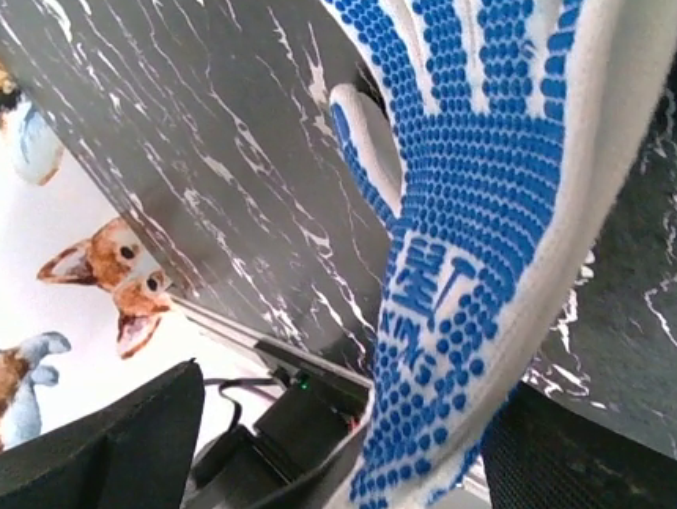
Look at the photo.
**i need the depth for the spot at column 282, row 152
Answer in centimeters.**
About 29.0 cm.

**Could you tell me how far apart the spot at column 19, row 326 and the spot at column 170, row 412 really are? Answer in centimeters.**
About 62.1 cm.

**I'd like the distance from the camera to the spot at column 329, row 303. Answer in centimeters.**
About 38.1 cm.

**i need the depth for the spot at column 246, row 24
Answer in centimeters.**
About 24.0 cm.

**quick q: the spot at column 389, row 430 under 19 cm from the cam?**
Yes.

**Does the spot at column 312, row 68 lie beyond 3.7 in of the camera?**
Yes.

